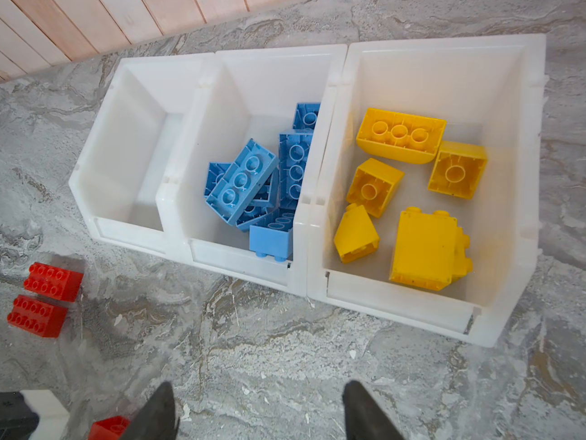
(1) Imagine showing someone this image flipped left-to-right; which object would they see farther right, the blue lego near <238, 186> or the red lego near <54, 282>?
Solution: the red lego
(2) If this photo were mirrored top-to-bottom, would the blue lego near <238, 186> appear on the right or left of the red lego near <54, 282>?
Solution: right
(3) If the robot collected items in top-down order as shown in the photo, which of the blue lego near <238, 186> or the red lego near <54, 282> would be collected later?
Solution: the red lego
